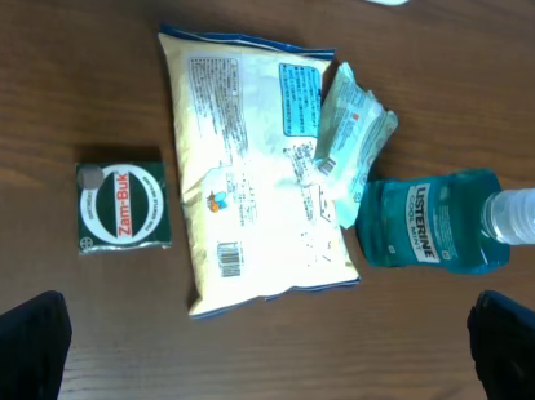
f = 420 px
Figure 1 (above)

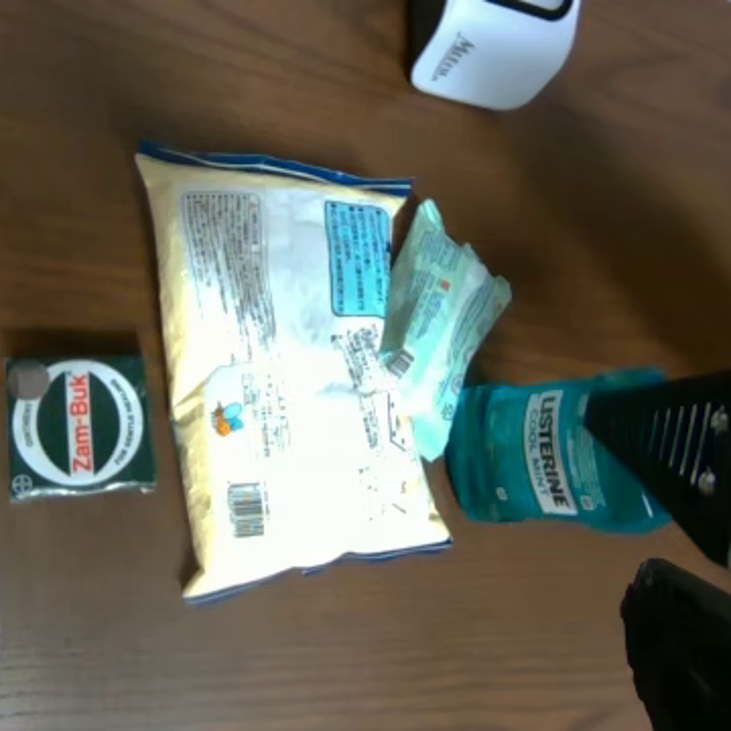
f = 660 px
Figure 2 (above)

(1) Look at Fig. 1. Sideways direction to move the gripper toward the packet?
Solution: right
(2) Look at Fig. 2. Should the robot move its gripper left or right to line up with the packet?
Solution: right
